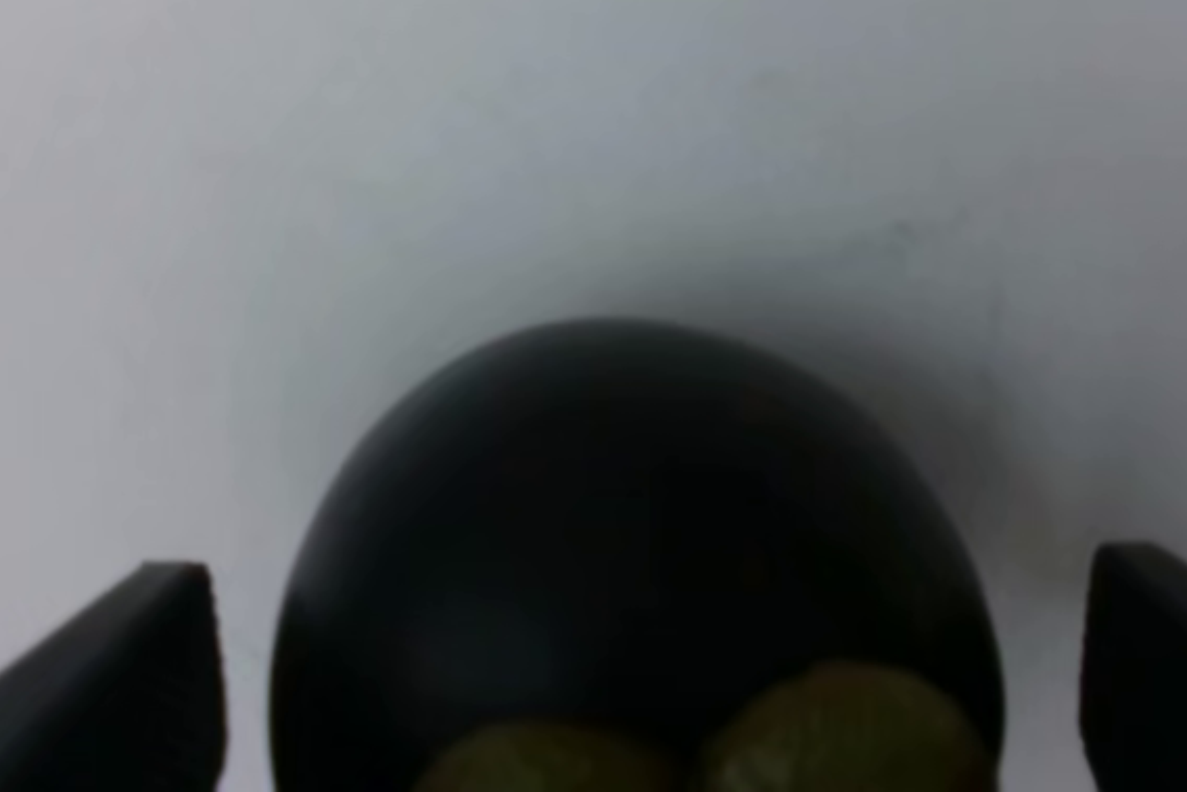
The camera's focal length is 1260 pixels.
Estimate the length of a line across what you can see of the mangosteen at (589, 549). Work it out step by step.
True size ≈ 5.6 cm
Endpoints: (294, 569), (951, 525)
Apparent size = √((951 - 294)² + (569 - 525)²) = 658 px
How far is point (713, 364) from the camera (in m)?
0.104
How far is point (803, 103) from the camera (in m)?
0.128
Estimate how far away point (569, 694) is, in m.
0.088
